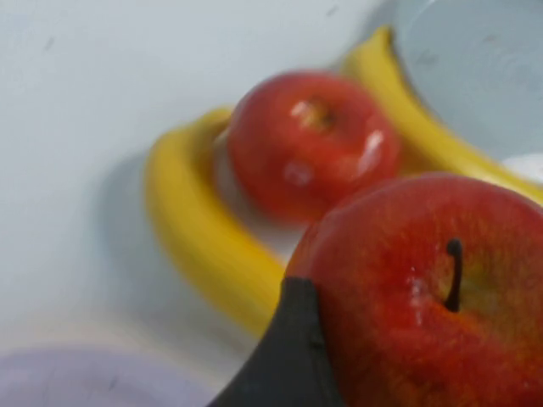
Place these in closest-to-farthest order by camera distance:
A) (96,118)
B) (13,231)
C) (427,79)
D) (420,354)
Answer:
(420,354) < (13,231) < (96,118) < (427,79)

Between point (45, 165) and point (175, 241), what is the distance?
93mm

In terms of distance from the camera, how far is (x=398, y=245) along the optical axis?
3.99 inches

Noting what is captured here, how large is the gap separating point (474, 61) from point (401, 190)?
25.9 cm

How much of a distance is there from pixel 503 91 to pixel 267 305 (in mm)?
212

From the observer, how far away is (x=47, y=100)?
292 millimetres

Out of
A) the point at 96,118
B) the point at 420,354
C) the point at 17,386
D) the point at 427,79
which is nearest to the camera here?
the point at 420,354

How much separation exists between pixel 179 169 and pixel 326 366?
0.189m

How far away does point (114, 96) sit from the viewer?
29.7 cm

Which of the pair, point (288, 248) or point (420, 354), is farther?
point (288, 248)

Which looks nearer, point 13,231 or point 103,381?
point 103,381

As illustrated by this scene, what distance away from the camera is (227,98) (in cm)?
30.4

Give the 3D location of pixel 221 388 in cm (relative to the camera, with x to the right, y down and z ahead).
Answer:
(-2.2, 8.2, 23.7)

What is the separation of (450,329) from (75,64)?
0.915ft

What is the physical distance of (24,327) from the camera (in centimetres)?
23.9

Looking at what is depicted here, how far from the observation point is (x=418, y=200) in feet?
0.354

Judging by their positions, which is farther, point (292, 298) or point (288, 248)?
point (288, 248)

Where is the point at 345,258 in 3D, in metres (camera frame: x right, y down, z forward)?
(0.016, 0.010, 0.103)

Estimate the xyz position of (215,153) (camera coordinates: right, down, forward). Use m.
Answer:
(-0.029, -0.031, 0.279)

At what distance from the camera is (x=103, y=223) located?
0.866ft

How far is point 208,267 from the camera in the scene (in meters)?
0.232

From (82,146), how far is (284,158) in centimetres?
12.5

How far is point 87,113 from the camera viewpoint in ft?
0.953
